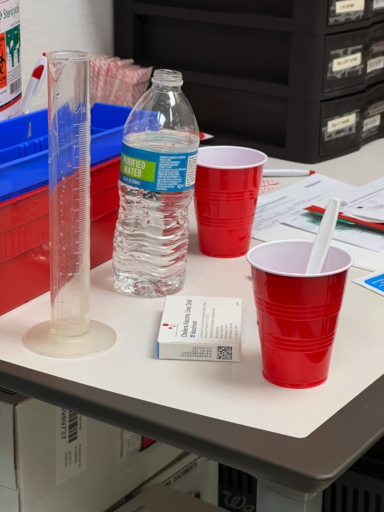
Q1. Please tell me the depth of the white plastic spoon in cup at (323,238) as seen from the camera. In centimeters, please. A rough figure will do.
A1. 82

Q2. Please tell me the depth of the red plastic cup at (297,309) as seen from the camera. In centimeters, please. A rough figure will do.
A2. 78

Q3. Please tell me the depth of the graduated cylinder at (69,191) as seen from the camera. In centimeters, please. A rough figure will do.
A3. 85

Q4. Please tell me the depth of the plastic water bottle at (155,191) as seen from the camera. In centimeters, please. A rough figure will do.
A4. 91

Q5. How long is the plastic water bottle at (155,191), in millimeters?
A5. 216

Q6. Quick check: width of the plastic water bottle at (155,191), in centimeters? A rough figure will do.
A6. 7

